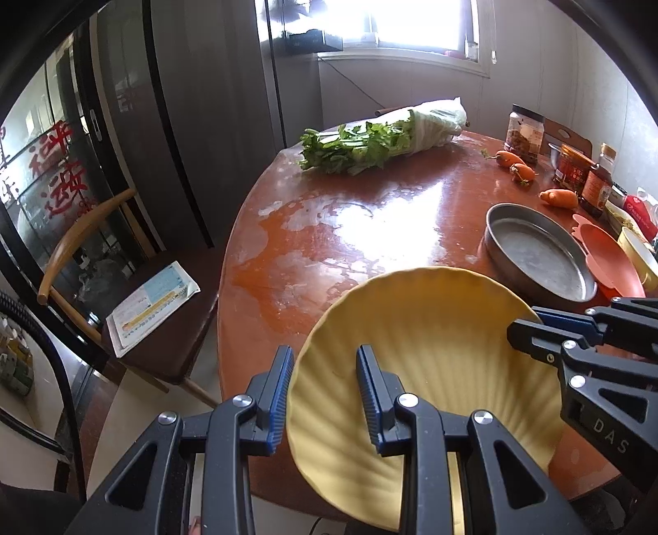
Given 7 centimeters, is the yellow scalloped plate seen at (432, 350) nearer the camera than that?
Options: No | Yes

No

Straight-line distance, the wooden chair seen at (168, 341) to the round red-brown table seen at (329, 231)?
Options: 16.8 centimeters | 90.8 centimeters | 29.5 centimeters | 51.8 centimeters

51.8 centimeters

The wooden chair seen at (168, 341) or the round red-brown table seen at (329, 231), farther from camera?
Options: the round red-brown table | the wooden chair

the wooden chair

What's the range from the camera to the round metal pan seen at (539, 255)?
Options: 10.3 centimeters | 18.9 centimeters | 34.7 centimeters | 63.9 centimeters

18.9 centimeters

Is point (528, 401) at less than 6 centimeters from the camera?
Options: Yes | No

No

Give me the depth of point (376, 318).
Options: 13.2 centimeters | 27.0 centimeters

13.2 centimeters

Depth of point (362, 94) from the viewer?
Options: 160.3 centimeters | 104.3 centimeters

104.3 centimeters

how far behind point (286, 295), depth-wise, is point (170, 275)?
Options: 48.7 centimeters | 21.9 centimeters | 72.6 centimeters | 32.6 centimeters

48.7 centimeters

